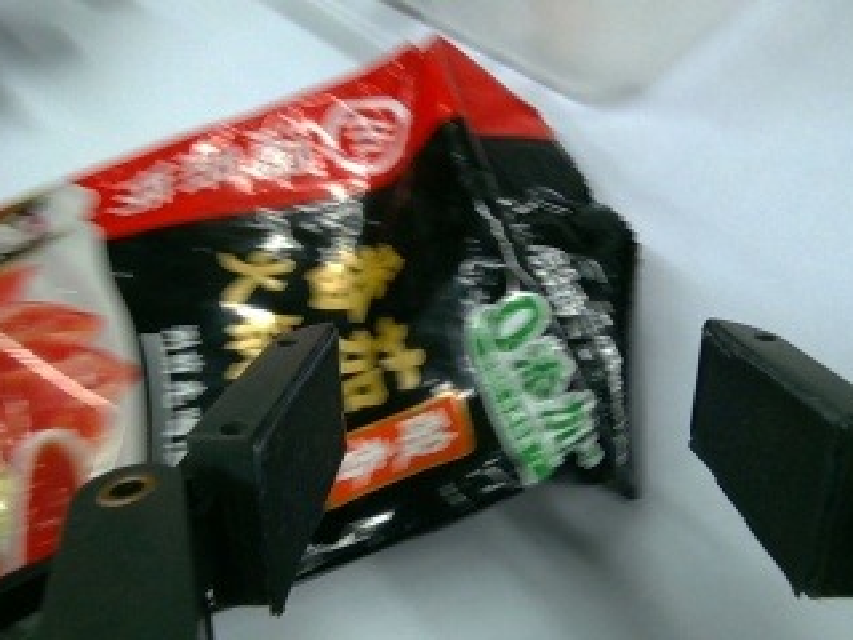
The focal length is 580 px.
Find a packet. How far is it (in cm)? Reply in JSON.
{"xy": [379, 209], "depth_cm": 14.3}
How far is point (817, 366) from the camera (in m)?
0.08
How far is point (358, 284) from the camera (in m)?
0.14
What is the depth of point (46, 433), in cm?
13.1
